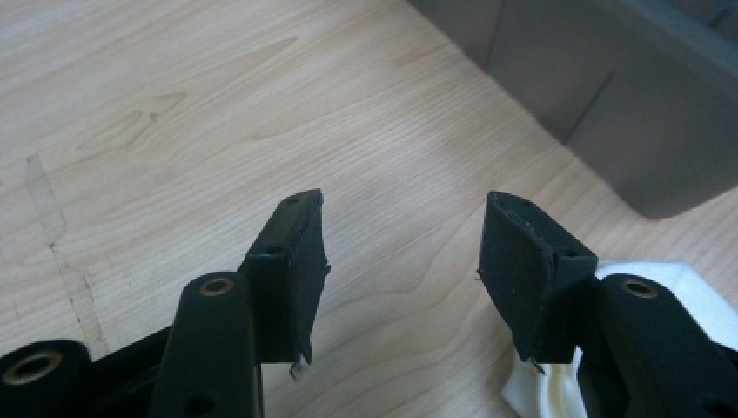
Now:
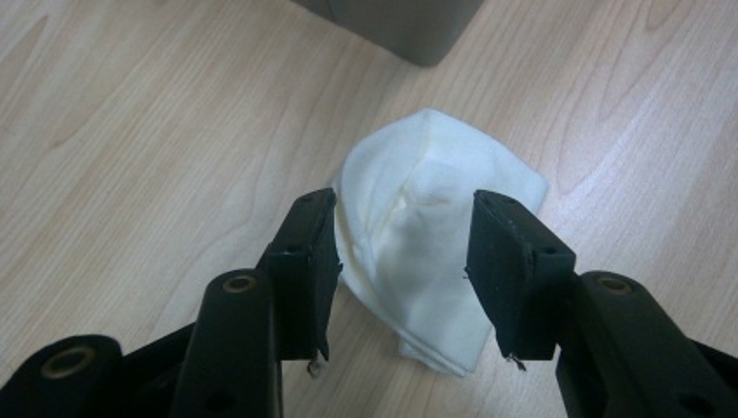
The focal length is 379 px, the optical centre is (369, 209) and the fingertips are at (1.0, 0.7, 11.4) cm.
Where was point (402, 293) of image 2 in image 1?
out of view
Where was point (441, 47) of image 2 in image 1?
[665, 206]
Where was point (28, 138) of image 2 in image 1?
[232, 122]
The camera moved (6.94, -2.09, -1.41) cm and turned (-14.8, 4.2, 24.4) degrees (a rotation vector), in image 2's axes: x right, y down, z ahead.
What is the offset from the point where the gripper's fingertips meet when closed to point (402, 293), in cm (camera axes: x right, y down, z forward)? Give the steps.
Same point in image 1: out of view, so can't triangulate
Depth by eye ≈ 14.5 cm
Right of the camera = (x - centre x) × depth / focal length = (402 - 369) × 14.5 / 379 = 1.3 cm
Down from the camera = (y - centre y) × depth / focal length = (293 - 209) × 14.5 / 379 = 3.2 cm
From the fingertips = (right, down, depth) - fingertips = (1.3, 3.2, 14.5) - (1.0, 0.7, 11.4) = (0.3, 2.5, 3.1) cm
Is that point where the fingertips would close? no
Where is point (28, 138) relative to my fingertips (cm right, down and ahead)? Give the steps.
Same point in image 1: (232, 122)
Lens distortion: small
Without the rotation = (232, 122) rotated by (14.8, -4.2, -24.4) degrees = (139, 90)
Parallax in x = 139 - 28 = 111 px
Pixels from centre = 139 - 369 = -230 px
Depth = (focal length × move right - pixels from centre × move ahead) / parallax = (379 × 6.94 - (-230) × (-1.41)) / 111 = (2630.26 - 324.3) / 111 = 2305.96 / 111 = 20.8 cm
Right of the camera ≈ -18.9 cm
Down from the camera ≈ -3.9 cm
From the fingertips = (right, down, depth) - fingertips = (-18.9, -3.9, 20.8) - (1.0, 0.7, 11.4) = (-19.9, -4.6, 9.4) cm
Is that point where the fingertips would close? no
